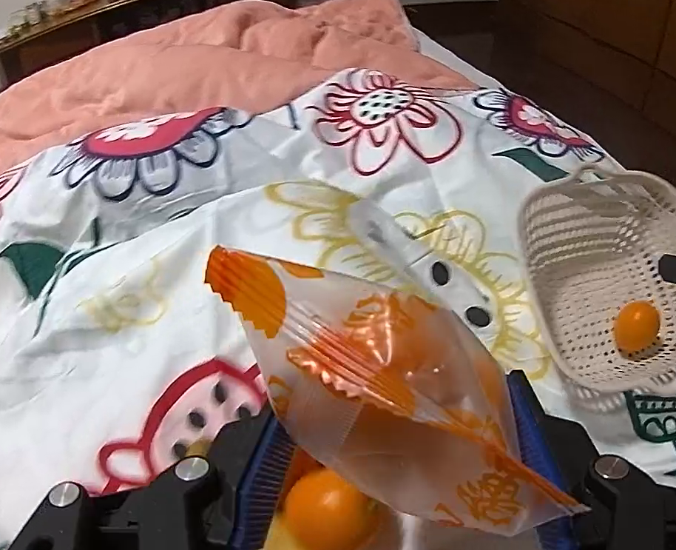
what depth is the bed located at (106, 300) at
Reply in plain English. The depth is 27.4 centimetres.
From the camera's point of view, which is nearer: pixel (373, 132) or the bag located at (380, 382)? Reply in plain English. Going with the bag located at (380, 382).
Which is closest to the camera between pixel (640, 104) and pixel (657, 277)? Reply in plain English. Pretty sure it's pixel (657, 277).
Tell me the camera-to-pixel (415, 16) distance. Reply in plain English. I'd say 279.2 centimetres.
